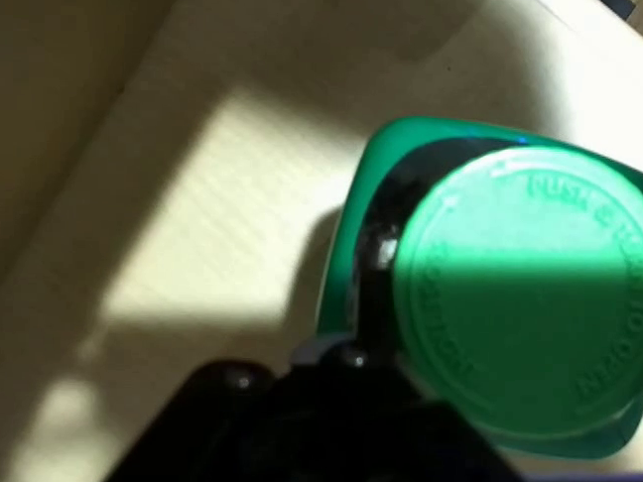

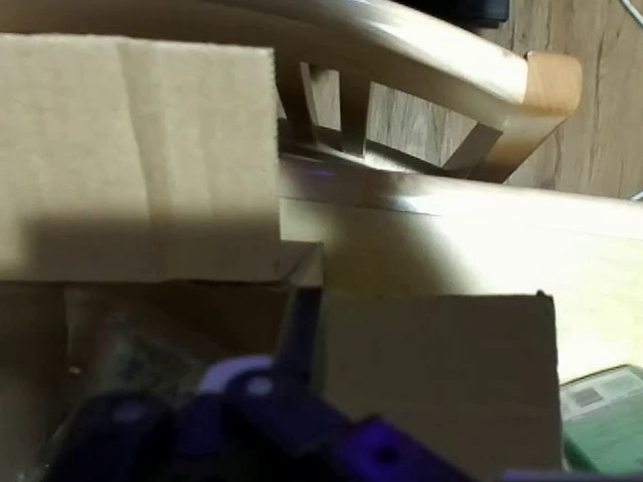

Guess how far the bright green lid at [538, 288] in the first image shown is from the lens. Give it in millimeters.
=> 135
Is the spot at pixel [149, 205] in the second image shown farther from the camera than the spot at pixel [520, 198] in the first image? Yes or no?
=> Yes.
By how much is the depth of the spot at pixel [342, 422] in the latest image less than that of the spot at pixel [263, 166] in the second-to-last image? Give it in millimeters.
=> 243
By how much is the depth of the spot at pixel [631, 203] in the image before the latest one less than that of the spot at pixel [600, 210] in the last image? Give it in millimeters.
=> 333
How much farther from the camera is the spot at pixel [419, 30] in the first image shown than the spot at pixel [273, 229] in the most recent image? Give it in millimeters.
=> 110
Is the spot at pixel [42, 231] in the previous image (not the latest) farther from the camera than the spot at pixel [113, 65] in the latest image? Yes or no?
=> Yes.
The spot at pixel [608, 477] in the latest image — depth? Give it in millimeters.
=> 95
